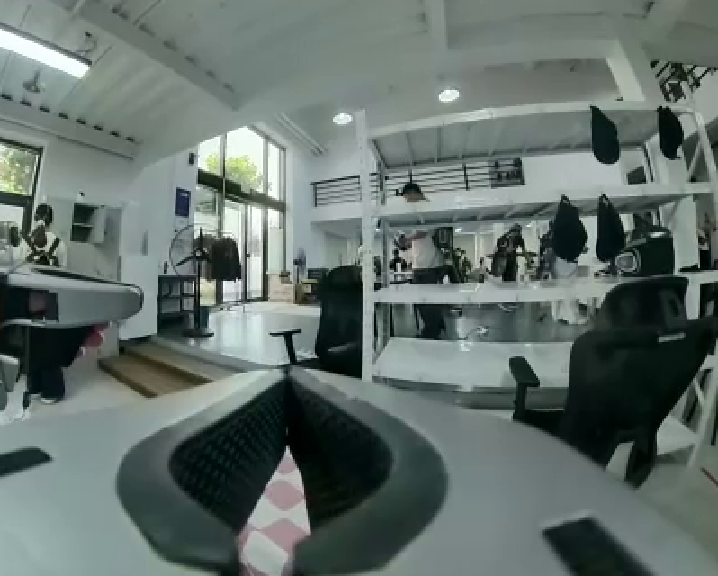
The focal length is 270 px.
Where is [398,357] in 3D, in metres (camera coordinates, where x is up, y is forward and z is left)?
(-0.371, 1.497, -0.216)

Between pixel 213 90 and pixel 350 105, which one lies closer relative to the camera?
pixel 213 90

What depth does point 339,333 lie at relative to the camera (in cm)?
187.0

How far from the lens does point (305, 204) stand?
6786 millimetres

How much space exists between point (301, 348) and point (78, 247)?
2.628 metres

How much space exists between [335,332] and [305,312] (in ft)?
10.065

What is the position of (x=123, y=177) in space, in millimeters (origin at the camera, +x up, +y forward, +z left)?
(1343, 2397, 2955)

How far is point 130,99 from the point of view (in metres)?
1.598

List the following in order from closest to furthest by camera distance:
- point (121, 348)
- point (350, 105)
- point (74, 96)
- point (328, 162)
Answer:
point (74, 96)
point (121, 348)
point (350, 105)
point (328, 162)

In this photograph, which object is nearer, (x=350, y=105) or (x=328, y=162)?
(x=350, y=105)

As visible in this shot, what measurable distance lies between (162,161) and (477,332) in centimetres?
491.1

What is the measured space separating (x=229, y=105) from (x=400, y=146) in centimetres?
170.3

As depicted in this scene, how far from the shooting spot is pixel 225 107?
1895 mm

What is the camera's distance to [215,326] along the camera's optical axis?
3407 millimetres

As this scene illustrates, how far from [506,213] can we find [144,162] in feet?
12.717

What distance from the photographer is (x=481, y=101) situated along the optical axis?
4.825 meters

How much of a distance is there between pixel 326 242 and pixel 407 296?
6611 mm

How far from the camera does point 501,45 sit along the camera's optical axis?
1.395 meters

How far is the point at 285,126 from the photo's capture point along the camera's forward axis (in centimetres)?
532.4

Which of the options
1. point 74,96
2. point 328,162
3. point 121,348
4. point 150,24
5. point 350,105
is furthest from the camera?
point 328,162

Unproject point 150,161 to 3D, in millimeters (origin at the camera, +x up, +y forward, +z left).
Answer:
(1557, 2483, 2582)

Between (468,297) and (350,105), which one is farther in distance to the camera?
(350,105)

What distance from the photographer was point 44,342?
0.119m
